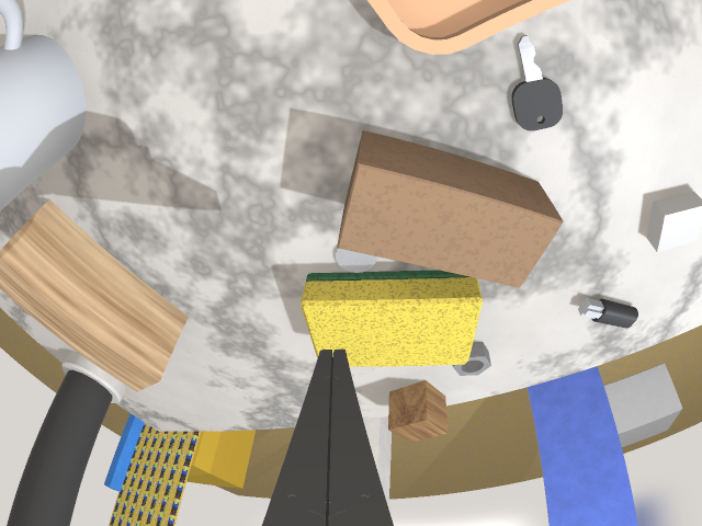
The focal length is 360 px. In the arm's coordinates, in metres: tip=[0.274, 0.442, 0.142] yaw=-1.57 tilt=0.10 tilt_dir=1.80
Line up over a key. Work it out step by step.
Key: at (535, 93)
Going straight down, the gripper lands at: (350, 233)
Gap right in the picture ≈ 0.084 m
Gap up in the picture ≈ 0.082 m
Picture right, in the arm's axes = (cos(yaw), sin(yaw)) = (cos(-1.57), sin(-1.57)) = (0.001, -1.000)
Picture up, in the arm's axes = (-sin(yaw), cos(yaw)) = (1.000, 0.001)
Move = gap right · picture right + gap up · picture up = 0.084 · (0.001, -1.000) + 0.082 · (1.000, 0.001) = (0.082, -0.084) m
Target = tip + move = (0.274, 0.442) + (0.082, -0.084) = (0.356, 0.358) m
Distance to move = √(0.082² + (-0.084)²) = 0.117 m
Lined up before the move (within 0.02 m)? 0.117 ≥ 0.02, so no
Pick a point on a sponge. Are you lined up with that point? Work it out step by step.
Sponge: at (393, 316)
Going straight down, the gripper lands at: (350, 233)
Gap right in the picture ≈ 0.024 m
Gap up in the picture ≈ -0.037 m
Picture right, in the arm's axes = (cos(yaw), sin(yaw)) = (cos(-1.57), sin(-1.57)) = (0.001, -1.000)
Picture up, in the arm's axes = (-sin(yaw), cos(yaw)) = (1.000, 0.001)
Move = gap right · picture right + gap up · picture up = 0.024 · (0.001, -1.000) + (-0.037) · (1.000, 0.001) = (-0.037, -0.024) m
Target = tip + move = (0.274, 0.442) + (-0.037, -0.024) = (0.237, 0.418) m
Distance to move = √((-0.037)² + (-0.024)²) = 0.044 m
Lined up (within 0.02 m)? 0.044 ≥ 0.02, so no
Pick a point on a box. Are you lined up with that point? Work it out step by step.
Box: at (444, 212)
Going straight down, the gripper lands at: (350, 233)
Gap right in the picture ≈ 0.042 m
Gap up in the picture ≈ 0.039 m
Picture right, in the arm's axes = (cos(yaw), sin(yaw)) = (cos(-1.57), sin(-1.57)) = (0.001, -1.000)
Picture up, in the arm's axes = (-sin(yaw), cos(yaw)) = (1.000, 0.001)
Move = gap right · picture right + gap up · picture up = 0.042 · (0.001, -1.000) + 0.039 · (1.000, 0.001) = (0.039, -0.042) m
Target = tip + move = (0.274, 0.442) + (0.039, -0.042) = (0.313, 0.400) m
Distance to move = √(0.039² + (-0.042)²) = 0.057 m
Lined up (within 0.02 m)? 0.057 ≥ 0.02, so no
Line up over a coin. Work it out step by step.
Coin: at (354, 261)
Going straight down, the gripper lands at: (350, 233)
Gap right in the picture ≈ 0.002 m
Gap up in the picture ≈ -0.018 m
Picture right, in the arm's axes = (cos(yaw), sin(yaw)) = (cos(-1.57), sin(-1.57)) = (0.001, -1.000)
Picture up, in the arm's axes = (-sin(yaw), cos(yaw)) = (1.000, 0.001)
Move = gap right · picture right + gap up · picture up = 0.002 · (0.001, -1.000) + (-0.018) · (1.000, 0.001) = (-0.018, -0.002) m
Target = tip + move = (0.274, 0.442) + (-0.018, -0.002) = (0.256, 0.440) m
Distance to move = √((-0.018)² + (-0.002)²) = 0.018 m
Lined up before the move (within 0.02 m)? 0.018 < 0.02, so yes
